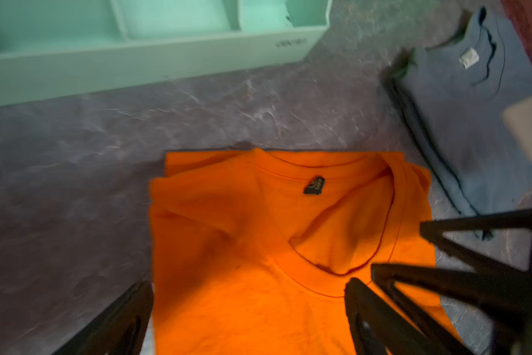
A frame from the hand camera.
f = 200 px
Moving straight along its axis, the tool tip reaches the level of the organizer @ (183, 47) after 10 cm.
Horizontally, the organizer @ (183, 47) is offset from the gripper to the left.
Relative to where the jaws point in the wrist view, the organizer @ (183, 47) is 10 cm up.
